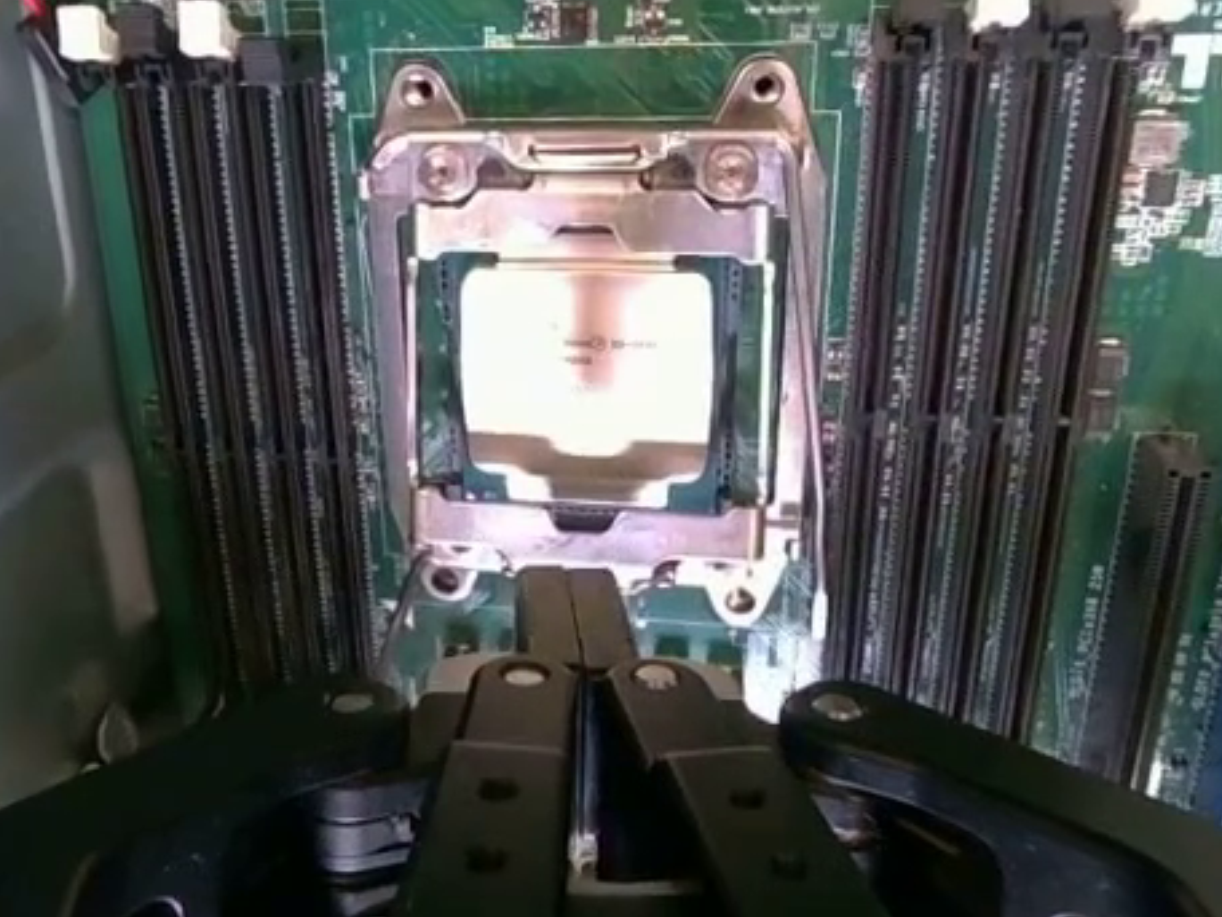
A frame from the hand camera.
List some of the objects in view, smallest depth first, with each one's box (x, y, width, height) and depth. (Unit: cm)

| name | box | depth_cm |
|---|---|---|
| black RAM slot | [1008, 21, 128, 716] | 15.6 |
| black RAM slot | [825, 27, 100, 649] | 16.1 |
| black RAM slot | [959, 46, 94, 681] | 16.6 |
| metal CPU socket bracket | [362, 56, 463, 569] | 16.7 |
| black expansion slot | [1077, 434, 134, 352] | 16.8 |
| black RAM slot | [874, 32, 85, 660] | 18.4 |
| black expansion slot | [110, 40, 260, 652] | 18.9 |
| black RAM slot | [281, 83, 91, 587] | 19.0 |

